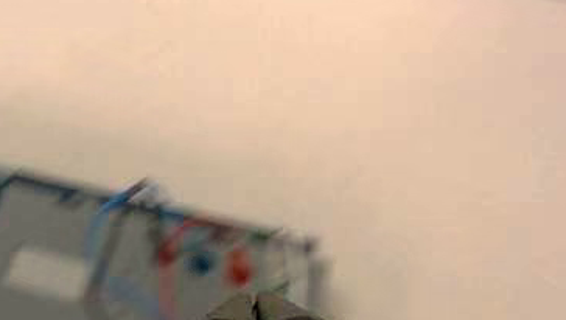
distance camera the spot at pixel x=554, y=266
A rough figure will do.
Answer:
Measured from the camera, the spot at pixel x=554, y=266 is 47 centimetres away.
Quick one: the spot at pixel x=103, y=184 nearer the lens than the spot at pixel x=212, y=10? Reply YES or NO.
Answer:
YES
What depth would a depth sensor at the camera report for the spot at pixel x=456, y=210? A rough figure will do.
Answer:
In this image, the depth of the spot at pixel x=456, y=210 is roughly 49 centimetres.
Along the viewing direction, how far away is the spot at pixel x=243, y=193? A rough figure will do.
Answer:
The camera's distance to the spot at pixel x=243, y=193 comes out to 49 centimetres.
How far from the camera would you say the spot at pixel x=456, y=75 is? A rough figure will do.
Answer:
From the viewpoint of this photo, the spot at pixel x=456, y=75 is 55 centimetres away.
